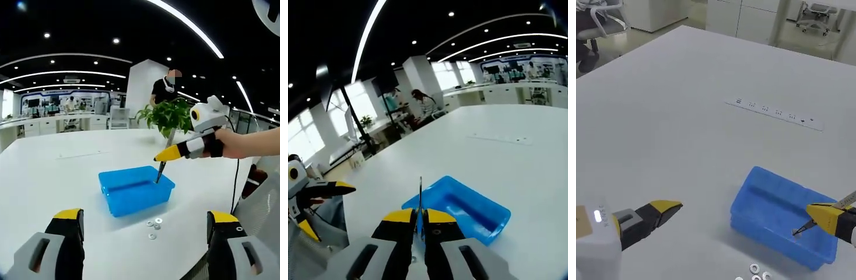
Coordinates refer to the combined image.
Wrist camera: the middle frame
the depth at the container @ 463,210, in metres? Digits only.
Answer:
0.22
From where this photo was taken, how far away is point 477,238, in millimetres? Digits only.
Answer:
149
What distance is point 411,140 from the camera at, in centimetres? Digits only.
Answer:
73
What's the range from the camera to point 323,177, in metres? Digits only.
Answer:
2.83
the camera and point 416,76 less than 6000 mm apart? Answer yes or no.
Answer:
yes
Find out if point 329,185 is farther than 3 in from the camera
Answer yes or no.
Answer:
yes
